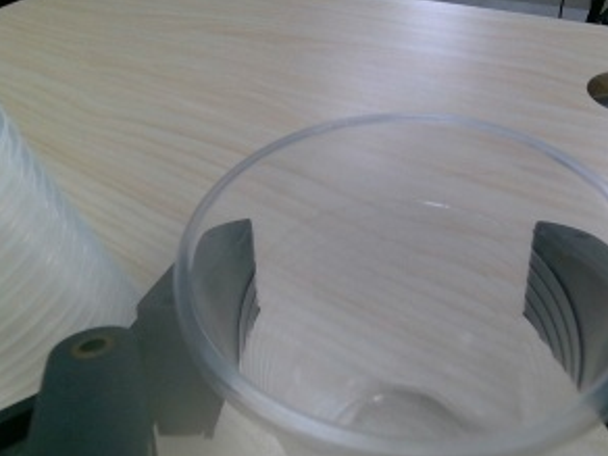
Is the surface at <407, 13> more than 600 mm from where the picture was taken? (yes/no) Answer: no
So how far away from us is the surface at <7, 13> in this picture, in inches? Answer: ~18.1 in
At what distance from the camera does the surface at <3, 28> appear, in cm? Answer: ~43.1 cm
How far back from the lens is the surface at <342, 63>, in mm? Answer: ~303 mm
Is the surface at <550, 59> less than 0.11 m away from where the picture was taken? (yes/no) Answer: no
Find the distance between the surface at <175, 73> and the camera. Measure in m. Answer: ~0.325 m
